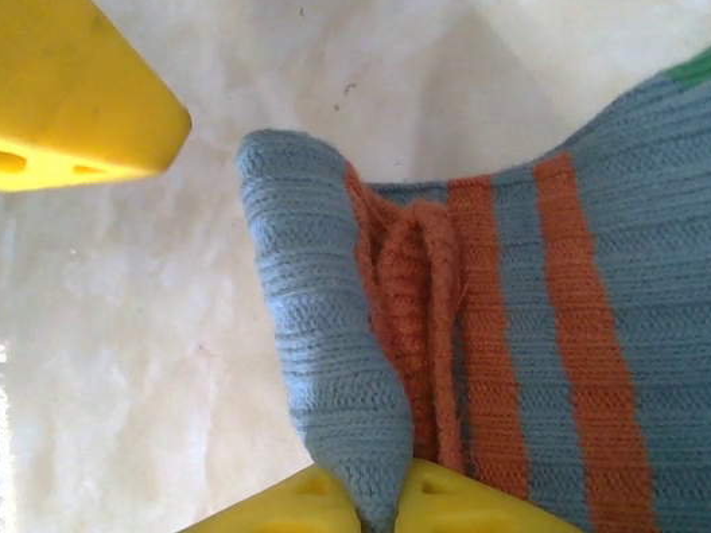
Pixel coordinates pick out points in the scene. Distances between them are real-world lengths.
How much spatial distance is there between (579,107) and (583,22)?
0.021 m

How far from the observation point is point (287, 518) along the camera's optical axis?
6.9cm

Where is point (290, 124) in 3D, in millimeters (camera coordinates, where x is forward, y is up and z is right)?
(148, 39, -18)

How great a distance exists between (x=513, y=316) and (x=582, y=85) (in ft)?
0.177

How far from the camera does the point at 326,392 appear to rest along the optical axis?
3.02 inches

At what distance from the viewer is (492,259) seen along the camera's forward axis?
10.3 centimetres

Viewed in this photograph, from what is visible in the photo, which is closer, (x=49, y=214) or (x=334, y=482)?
(x=334, y=482)

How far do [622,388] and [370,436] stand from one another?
4.4 cm

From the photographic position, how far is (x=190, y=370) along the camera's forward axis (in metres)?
0.138

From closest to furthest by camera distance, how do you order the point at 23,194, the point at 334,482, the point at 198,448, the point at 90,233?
the point at 334,482, the point at 198,448, the point at 90,233, the point at 23,194

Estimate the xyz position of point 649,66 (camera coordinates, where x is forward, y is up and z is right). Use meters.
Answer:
(0.108, 0.041, 0.060)

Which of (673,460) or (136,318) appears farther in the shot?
(136,318)

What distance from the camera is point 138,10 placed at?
200 mm

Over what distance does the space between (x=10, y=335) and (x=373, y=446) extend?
0.159 metres

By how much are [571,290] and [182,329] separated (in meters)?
0.100

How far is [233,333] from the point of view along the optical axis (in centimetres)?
13.6

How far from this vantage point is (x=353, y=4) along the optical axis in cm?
15.1

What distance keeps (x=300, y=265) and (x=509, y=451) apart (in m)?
0.049

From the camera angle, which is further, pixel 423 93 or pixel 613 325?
pixel 423 93

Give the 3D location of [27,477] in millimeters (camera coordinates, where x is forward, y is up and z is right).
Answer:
(155, -63, -98)

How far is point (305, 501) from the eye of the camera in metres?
0.073

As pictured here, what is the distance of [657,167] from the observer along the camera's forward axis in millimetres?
95

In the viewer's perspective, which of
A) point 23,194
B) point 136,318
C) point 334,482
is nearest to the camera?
point 334,482
